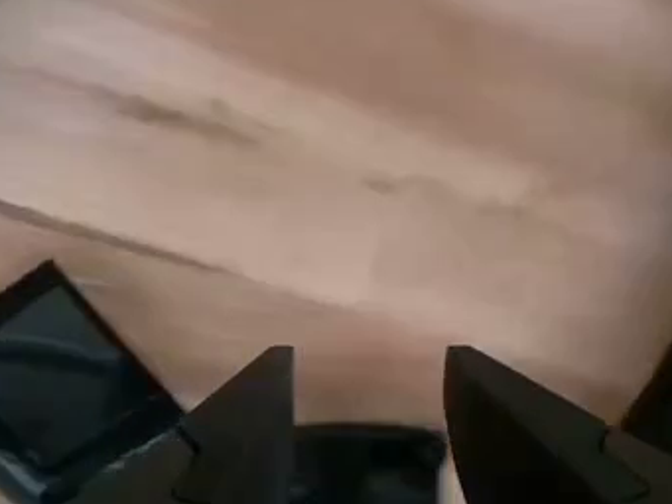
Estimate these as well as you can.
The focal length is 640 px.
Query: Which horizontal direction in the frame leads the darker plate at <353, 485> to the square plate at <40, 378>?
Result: left
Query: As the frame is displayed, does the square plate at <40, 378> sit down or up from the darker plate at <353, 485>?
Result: up
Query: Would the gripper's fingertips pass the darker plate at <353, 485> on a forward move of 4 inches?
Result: yes
